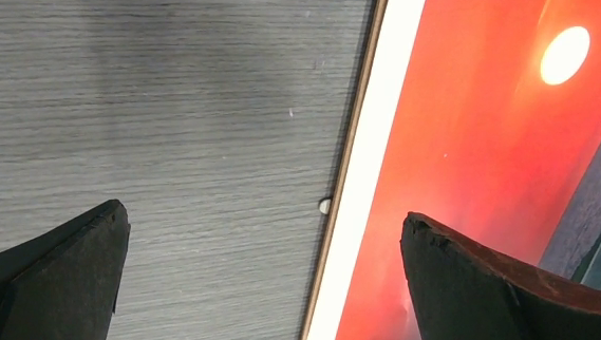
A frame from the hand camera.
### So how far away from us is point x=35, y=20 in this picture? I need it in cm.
13.9 centimeters.

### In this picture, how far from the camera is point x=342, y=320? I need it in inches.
10.3 inches.

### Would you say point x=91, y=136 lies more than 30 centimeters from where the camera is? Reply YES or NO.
NO

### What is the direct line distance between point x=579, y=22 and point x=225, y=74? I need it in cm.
Best guess: 15.8 centimeters.

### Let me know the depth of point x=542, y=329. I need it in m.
0.074 meters.

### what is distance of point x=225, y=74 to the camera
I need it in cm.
Close to 16.8 centimeters.

